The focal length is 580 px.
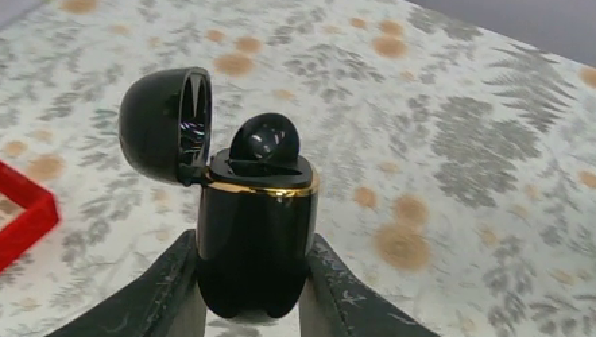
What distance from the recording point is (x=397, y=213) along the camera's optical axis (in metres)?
0.49

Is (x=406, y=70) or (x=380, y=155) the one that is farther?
(x=406, y=70)

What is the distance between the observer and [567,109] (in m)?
0.63

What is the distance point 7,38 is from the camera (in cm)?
58.9

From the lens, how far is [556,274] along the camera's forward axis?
473mm

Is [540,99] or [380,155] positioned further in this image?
[540,99]

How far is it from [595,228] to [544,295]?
9.9cm

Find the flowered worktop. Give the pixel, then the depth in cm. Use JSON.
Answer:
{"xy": [495, 140], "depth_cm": 57.8}

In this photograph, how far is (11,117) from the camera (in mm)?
511

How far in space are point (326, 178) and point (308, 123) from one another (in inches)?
2.86

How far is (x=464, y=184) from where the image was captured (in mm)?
530

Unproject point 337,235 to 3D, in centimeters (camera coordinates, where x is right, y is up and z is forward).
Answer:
(3.1, -5.4, 47.0)

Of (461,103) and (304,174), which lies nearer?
(304,174)

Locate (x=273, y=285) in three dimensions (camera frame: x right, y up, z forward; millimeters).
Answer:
(-5, -21, 106)

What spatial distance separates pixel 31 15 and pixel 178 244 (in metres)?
0.59

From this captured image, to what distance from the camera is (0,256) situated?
395 millimetres

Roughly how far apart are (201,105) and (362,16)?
2.032 ft

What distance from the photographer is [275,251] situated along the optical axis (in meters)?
0.10

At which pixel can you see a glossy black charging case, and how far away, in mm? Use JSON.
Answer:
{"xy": [255, 227], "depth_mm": 101}
